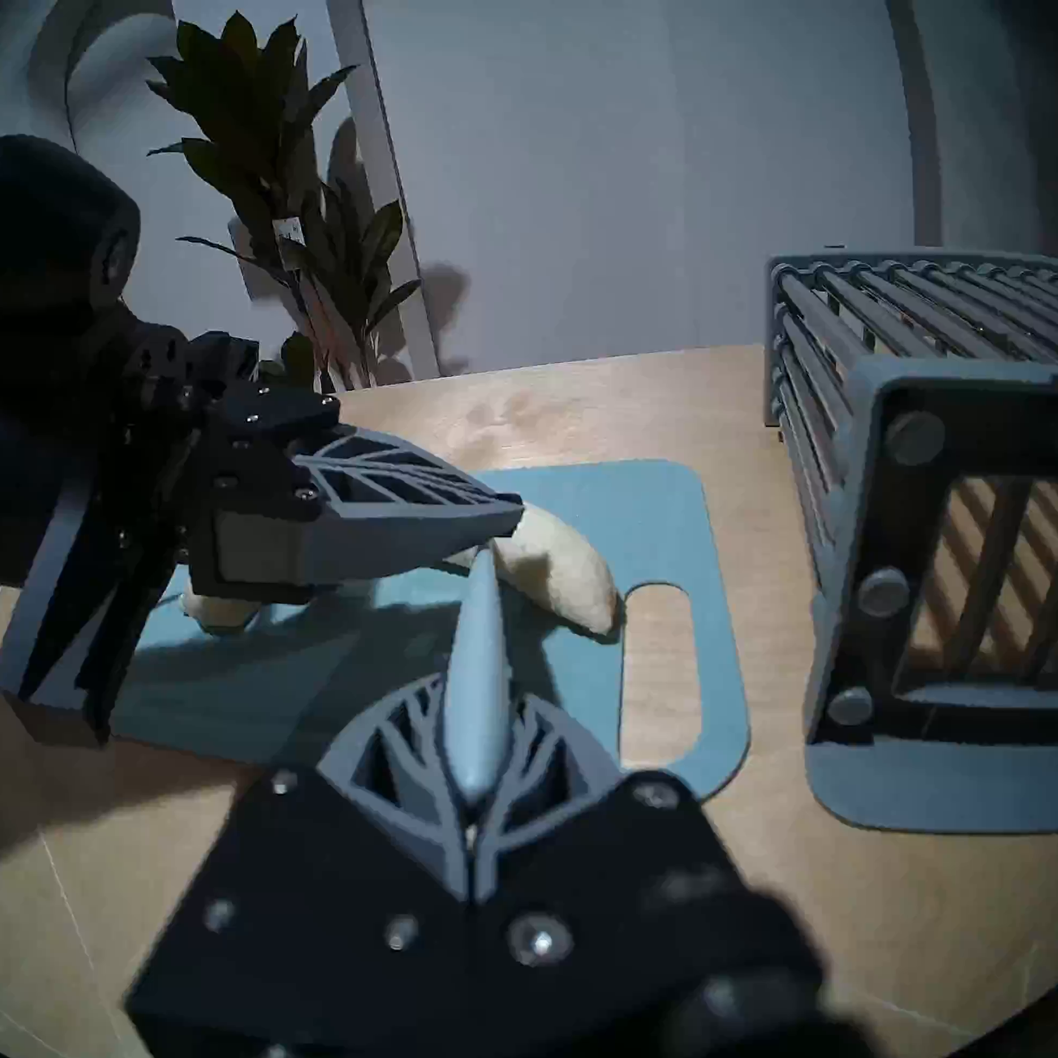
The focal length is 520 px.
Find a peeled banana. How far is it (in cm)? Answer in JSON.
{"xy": [559, 581], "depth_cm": 16.3}
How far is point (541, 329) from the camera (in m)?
1.547
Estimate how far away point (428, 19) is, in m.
1.176
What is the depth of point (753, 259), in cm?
113.8
